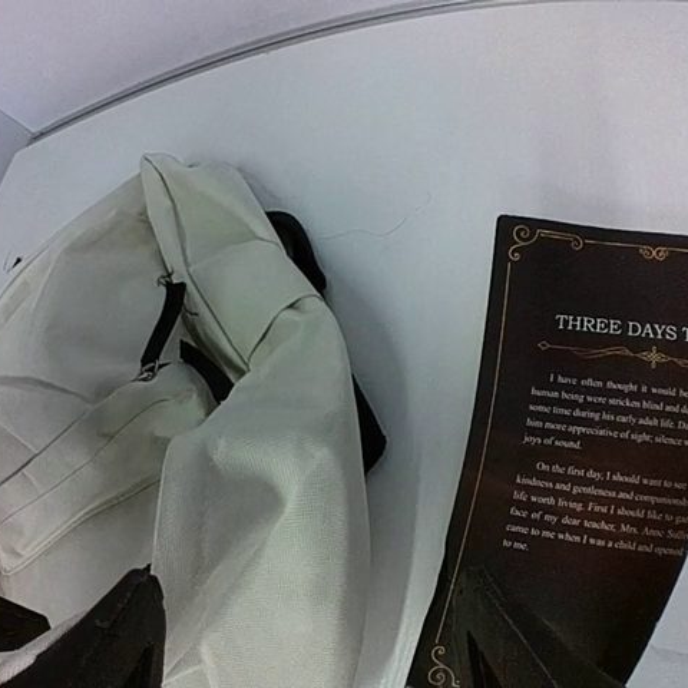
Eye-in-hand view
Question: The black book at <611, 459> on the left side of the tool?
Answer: no

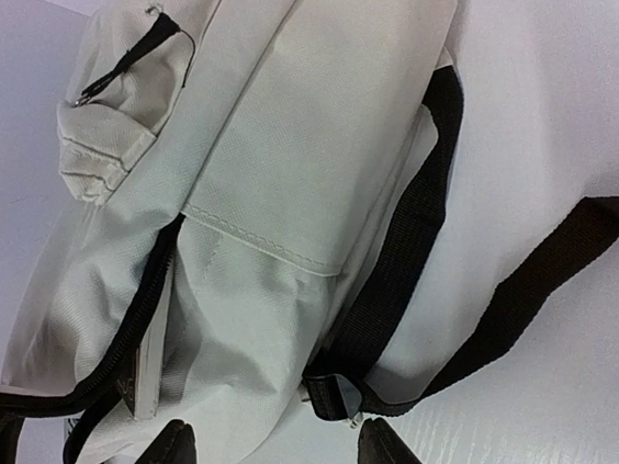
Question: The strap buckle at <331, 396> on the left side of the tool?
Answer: no

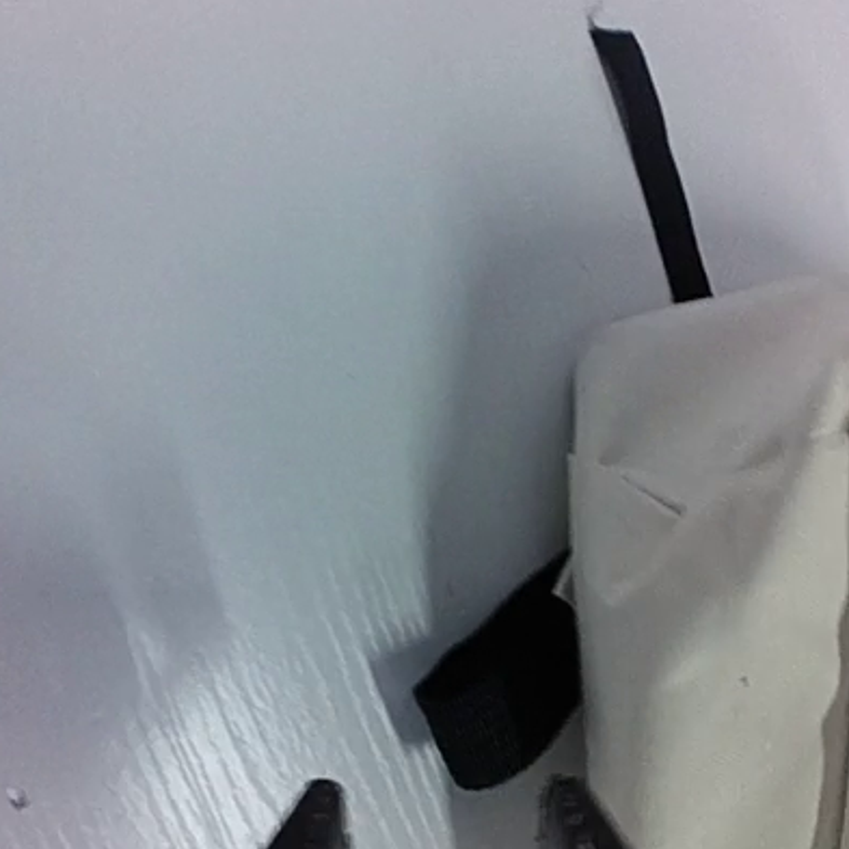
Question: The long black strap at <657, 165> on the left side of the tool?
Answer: no

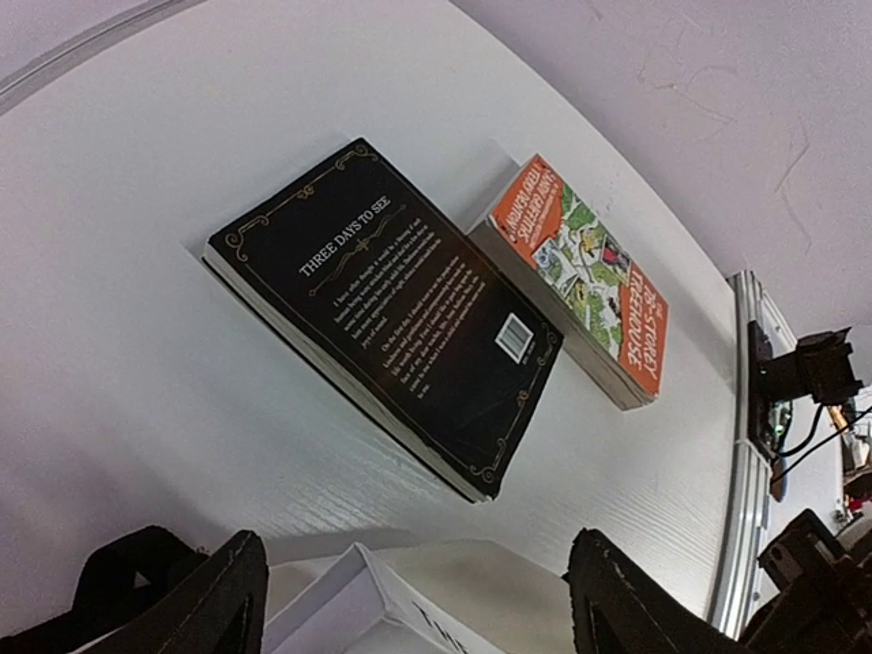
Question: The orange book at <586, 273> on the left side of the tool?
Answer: no

